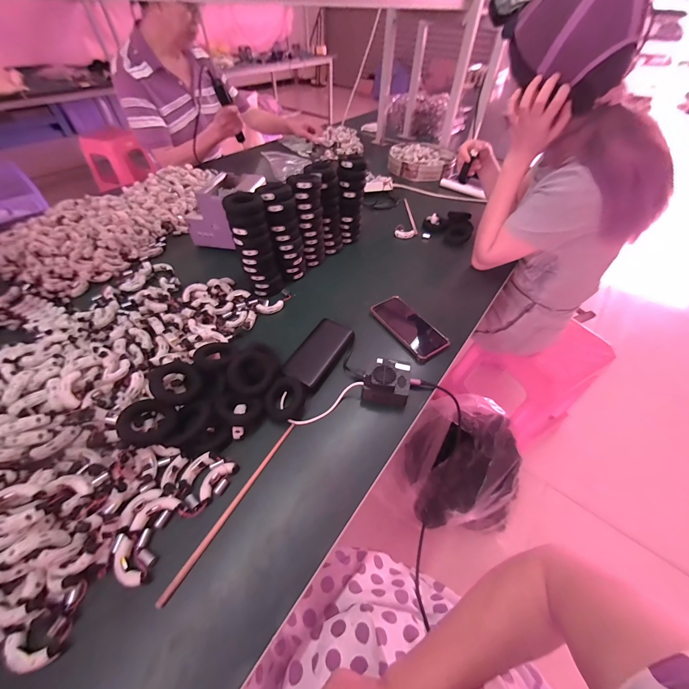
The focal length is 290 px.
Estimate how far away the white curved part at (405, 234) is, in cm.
83.6
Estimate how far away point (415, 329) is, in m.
0.596
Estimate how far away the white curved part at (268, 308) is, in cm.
62.9
